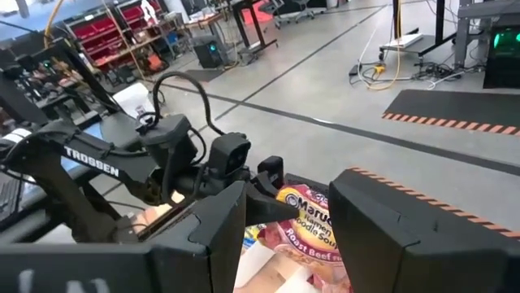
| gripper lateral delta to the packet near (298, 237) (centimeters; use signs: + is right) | 3 |
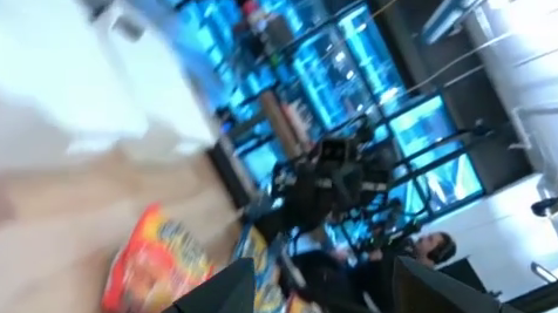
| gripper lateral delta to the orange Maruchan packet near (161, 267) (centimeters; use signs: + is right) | -14 |
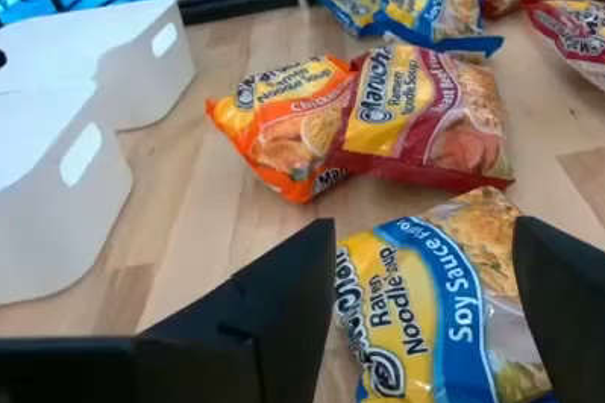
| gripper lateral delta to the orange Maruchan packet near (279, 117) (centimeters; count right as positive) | -8 |
